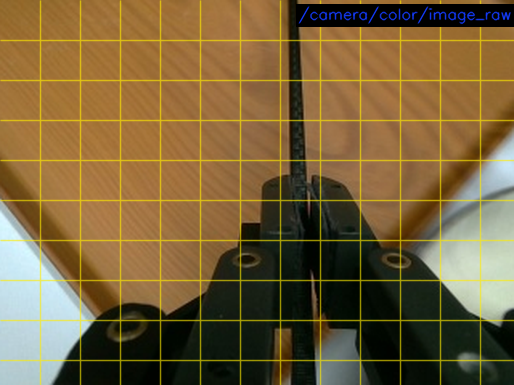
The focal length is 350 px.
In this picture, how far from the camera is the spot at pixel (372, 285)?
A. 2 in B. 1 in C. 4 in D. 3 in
D.
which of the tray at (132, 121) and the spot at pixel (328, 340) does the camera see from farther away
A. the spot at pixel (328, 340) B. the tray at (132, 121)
B.
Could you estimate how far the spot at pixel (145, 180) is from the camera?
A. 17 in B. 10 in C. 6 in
C.
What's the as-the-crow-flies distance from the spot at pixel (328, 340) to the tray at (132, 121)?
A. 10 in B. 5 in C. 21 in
B.
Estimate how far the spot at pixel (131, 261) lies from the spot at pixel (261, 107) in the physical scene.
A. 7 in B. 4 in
B.
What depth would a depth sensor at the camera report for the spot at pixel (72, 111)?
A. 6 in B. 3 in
A.
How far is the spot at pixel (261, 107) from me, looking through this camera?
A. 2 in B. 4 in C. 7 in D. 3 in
C.
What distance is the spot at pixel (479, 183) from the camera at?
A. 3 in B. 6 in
B.
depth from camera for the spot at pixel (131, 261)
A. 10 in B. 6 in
B.
